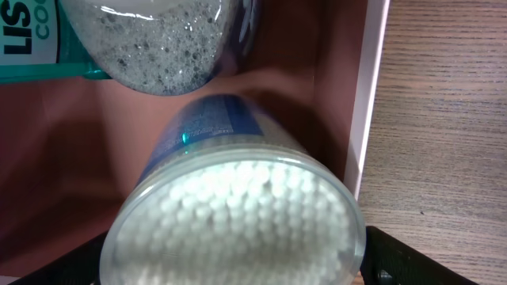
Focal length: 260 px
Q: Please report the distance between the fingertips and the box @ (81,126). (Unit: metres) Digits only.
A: 0.158
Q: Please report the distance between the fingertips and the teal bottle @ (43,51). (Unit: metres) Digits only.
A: 0.101
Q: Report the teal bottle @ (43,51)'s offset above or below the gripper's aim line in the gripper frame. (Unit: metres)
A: up by 0.062
